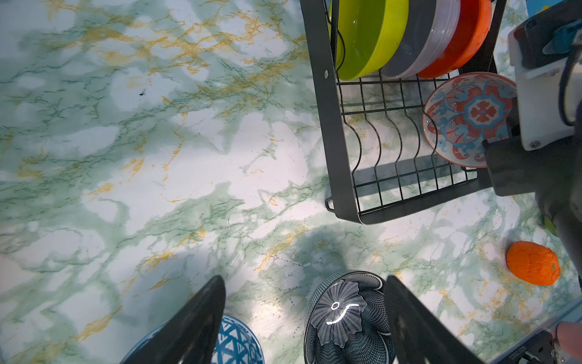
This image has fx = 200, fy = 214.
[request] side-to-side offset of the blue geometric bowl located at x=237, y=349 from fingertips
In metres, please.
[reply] Left by 0.055 metres.
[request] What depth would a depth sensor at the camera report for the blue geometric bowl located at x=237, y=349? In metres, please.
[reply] 0.177 metres.
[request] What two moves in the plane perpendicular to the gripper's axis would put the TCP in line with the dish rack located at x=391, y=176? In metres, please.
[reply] Right by 0.140 metres; down by 0.060 metres.
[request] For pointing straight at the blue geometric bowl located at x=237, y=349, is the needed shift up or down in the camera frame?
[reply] Down.
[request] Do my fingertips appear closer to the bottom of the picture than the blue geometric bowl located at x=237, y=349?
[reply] No.
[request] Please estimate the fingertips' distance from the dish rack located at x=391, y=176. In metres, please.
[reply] 0.263 metres.
